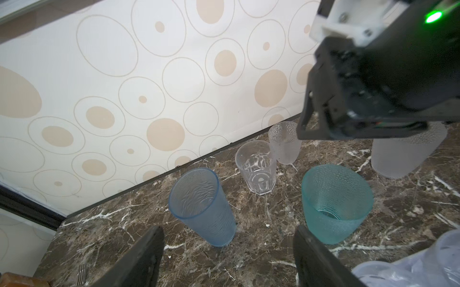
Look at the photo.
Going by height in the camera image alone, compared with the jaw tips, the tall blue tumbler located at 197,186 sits higher.
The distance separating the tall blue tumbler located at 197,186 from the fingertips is 20 centimetres.
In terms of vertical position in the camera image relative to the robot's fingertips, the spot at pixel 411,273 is further down.
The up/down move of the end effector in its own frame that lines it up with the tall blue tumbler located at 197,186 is 10 centimetres down.
